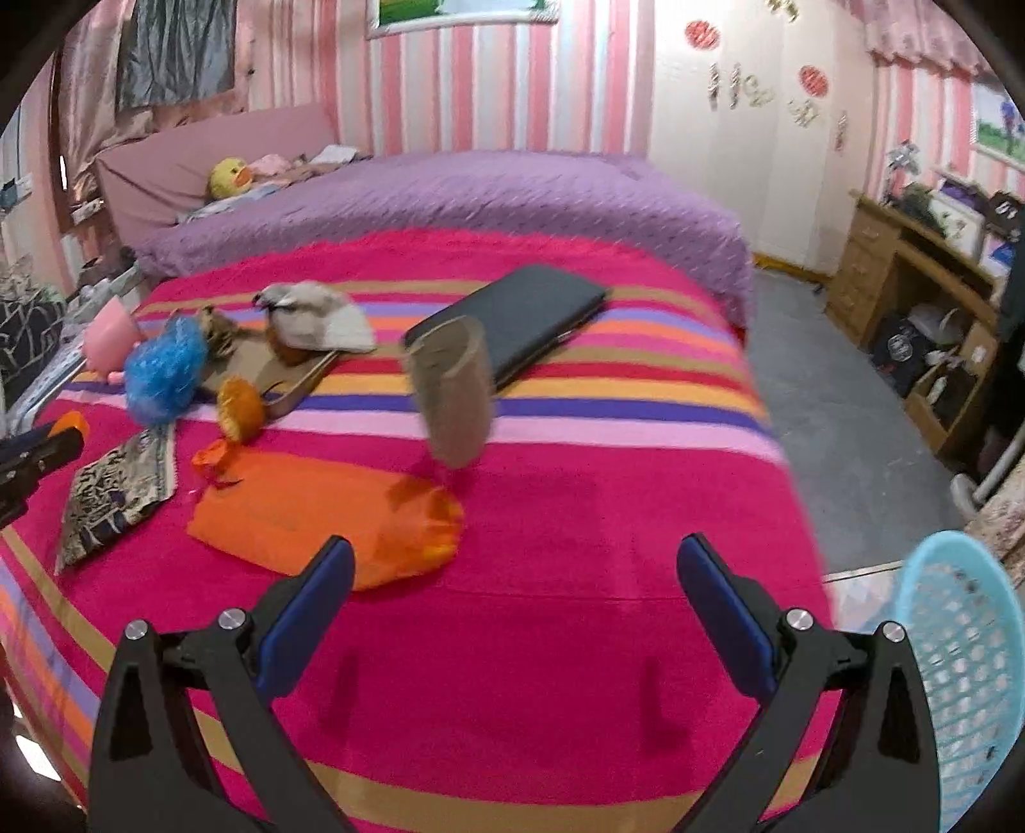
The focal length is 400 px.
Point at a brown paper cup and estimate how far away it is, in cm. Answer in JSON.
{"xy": [455, 391], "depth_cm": 16.3}
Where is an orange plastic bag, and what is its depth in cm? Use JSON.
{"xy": [321, 513], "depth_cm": 15.9}
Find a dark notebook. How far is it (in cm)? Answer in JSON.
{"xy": [513, 314], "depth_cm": 26.1}
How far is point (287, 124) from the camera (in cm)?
169.2
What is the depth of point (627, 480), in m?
0.179
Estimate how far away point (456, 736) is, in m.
0.099
